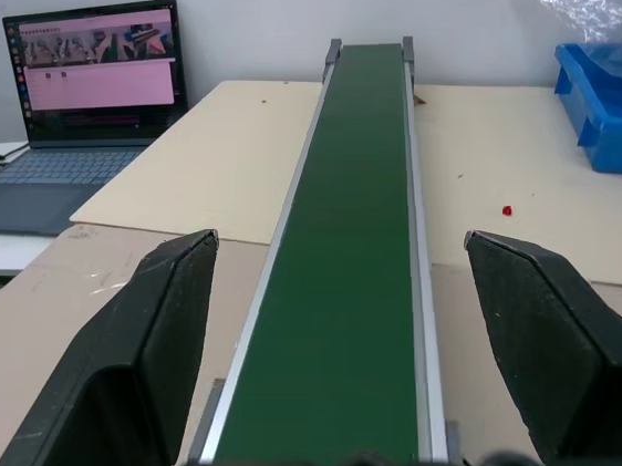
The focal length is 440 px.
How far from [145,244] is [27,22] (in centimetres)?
61.8

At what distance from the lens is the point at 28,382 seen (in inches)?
10.81

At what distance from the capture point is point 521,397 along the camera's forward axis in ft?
0.262

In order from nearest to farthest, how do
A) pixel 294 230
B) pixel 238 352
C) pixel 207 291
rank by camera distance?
pixel 207 291 → pixel 238 352 → pixel 294 230

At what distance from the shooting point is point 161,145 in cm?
54.1

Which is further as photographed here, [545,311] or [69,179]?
[69,179]

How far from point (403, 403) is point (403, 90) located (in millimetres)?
362

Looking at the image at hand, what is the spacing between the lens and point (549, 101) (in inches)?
21.78

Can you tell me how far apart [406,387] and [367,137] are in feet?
0.793

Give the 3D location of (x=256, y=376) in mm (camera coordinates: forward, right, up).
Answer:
(192, -24, -63)

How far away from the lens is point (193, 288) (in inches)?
3.33

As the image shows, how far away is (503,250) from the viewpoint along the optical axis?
0.088 m

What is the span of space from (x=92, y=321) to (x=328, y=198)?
243 millimetres

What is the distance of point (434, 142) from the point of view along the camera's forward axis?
50.1 cm

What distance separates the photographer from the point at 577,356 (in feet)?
0.215

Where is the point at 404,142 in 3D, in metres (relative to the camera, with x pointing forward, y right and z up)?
(0.363, 0.078, 0.076)

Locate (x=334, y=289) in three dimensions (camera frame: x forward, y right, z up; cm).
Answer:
(23.2, 1.3, -3.0)

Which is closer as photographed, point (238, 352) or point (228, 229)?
point (238, 352)

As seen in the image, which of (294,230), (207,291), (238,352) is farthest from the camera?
(294,230)

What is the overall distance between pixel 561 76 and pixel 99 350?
0.620 metres

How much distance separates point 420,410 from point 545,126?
44.8 centimetres

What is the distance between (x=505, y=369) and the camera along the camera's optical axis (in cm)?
8.6

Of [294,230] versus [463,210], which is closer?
[294,230]
